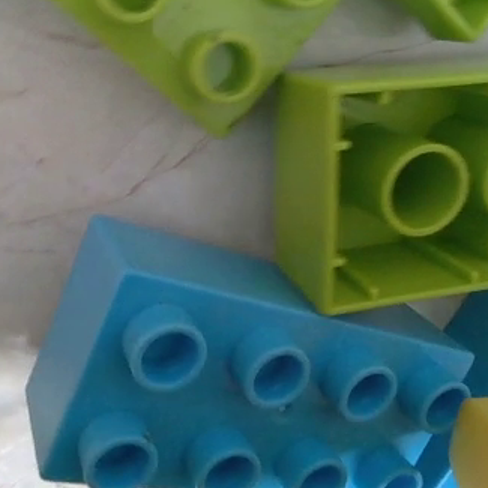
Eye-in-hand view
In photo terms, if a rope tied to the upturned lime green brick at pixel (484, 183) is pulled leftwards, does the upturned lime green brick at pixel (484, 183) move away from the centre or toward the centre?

toward the centre

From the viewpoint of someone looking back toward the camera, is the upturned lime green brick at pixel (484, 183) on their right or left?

left

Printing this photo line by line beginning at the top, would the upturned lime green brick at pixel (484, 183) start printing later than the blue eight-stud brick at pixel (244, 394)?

no

